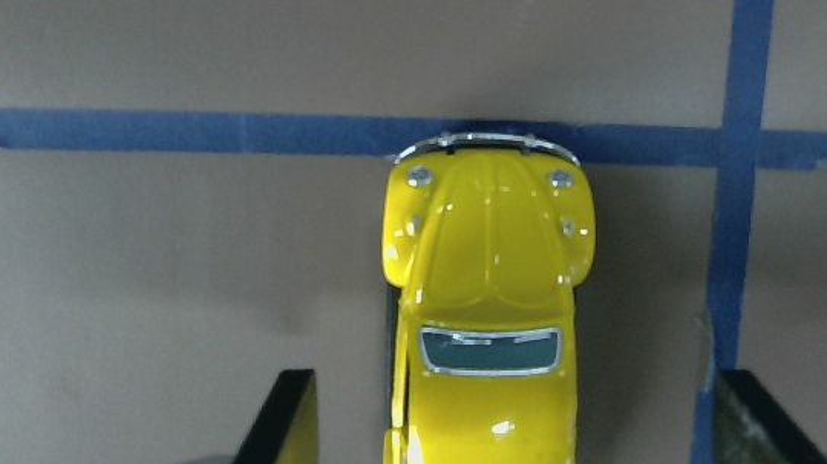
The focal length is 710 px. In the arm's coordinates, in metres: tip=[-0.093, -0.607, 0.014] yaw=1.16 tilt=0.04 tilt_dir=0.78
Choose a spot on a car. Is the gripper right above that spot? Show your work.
Car: pixel (484, 320)
Going straight down, the gripper lands at: (511, 392)
Offset right in the picture ≈ -0.006 m
Offset up in the picture ≈ 0.021 m
Picture right, in the arm's axes = (cos(yaw), sin(yaw)) = (cos(1.16), sin(1.16)) = (0.399, 0.917)
Picture up, in the arm's axes = (-sin(yaw), cos(yaw)) = (-0.917, 0.399)
Move = offset right × picture right + offset up × picture up = -0.006 × (0.399, 0.917) + 0.021 × (-0.917, 0.399) = (-0.022, 0.003) m
New position = tip + move = (-0.093, -0.607) + (-0.022, 0.003) = (-0.115, -0.604) m
Distance to move = √((-0.022)² + 0.003²) = 0.022 m
Lined up (within 0.02 m)? 0.022 ≥ 0.02, so no
